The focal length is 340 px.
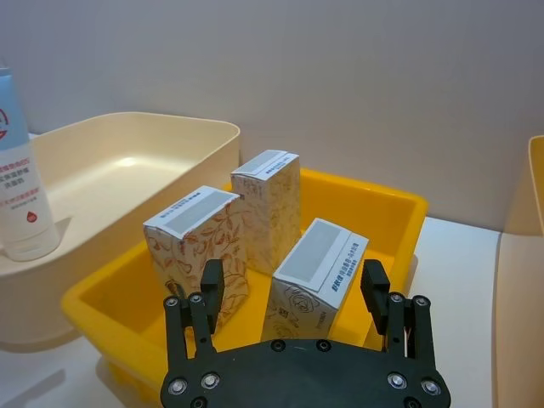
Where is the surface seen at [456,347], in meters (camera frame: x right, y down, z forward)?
(0.138, 0.109, 0.251)

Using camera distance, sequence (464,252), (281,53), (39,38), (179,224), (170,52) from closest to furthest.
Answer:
1. (179,224)
2. (464,252)
3. (281,53)
4. (170,52)
5. (39,38)

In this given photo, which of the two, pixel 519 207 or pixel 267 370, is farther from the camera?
pixel 519 207

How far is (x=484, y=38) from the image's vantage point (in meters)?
0.304

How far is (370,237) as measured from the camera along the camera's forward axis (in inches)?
13.20

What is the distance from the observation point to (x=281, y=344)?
12.2 centimetres

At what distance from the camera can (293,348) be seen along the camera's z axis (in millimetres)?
119

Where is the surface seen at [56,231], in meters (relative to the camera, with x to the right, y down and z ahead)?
(-0.234, 0.030, 0.357)

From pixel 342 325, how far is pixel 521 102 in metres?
0.269

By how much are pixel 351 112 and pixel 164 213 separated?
0.261 meters

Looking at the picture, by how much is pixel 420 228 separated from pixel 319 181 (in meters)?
0.110

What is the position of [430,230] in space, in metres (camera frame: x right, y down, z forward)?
(0.179, 0.031, 0.380)

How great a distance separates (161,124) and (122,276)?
1.117 ft

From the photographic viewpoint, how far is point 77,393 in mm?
221

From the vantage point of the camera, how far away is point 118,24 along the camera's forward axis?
0.476 metres

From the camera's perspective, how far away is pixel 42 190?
1.092 ft

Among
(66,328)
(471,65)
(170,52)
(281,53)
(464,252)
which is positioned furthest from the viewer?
(170,52)

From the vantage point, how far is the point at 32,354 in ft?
0.809

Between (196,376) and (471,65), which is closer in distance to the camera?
(196,376)

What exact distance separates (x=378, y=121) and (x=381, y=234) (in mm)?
137

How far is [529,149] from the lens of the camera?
279mm

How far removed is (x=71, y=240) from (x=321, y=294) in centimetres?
32.6

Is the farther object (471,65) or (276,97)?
(276,97)
